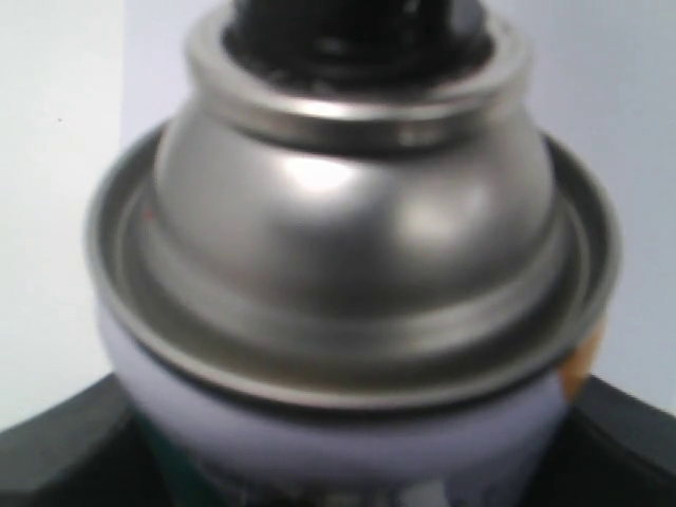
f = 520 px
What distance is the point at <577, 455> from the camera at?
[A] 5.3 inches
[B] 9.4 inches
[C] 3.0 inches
[C] 3.0 inches
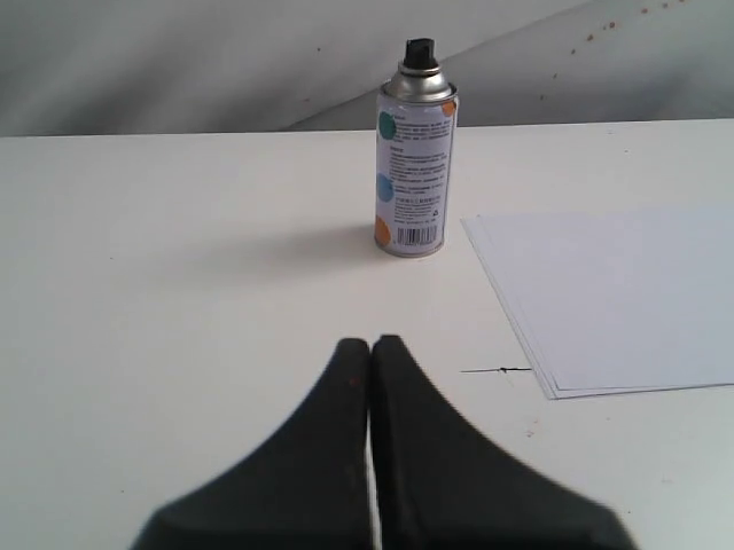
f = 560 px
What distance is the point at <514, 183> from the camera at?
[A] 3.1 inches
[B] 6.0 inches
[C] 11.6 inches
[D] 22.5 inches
[D] 22.5 inches
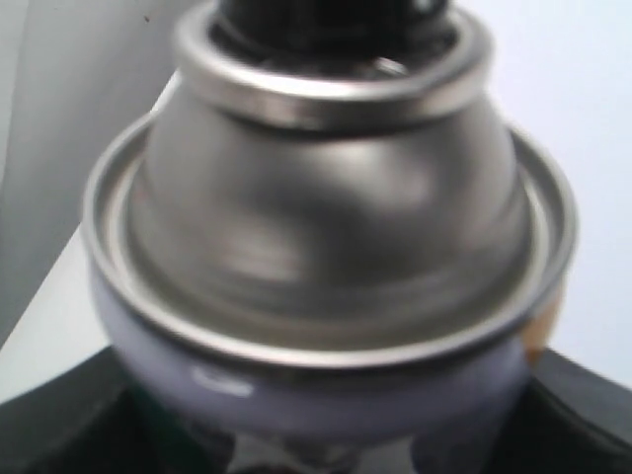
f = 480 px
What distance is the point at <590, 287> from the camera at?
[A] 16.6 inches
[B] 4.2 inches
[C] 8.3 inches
[C] 8.3 inches
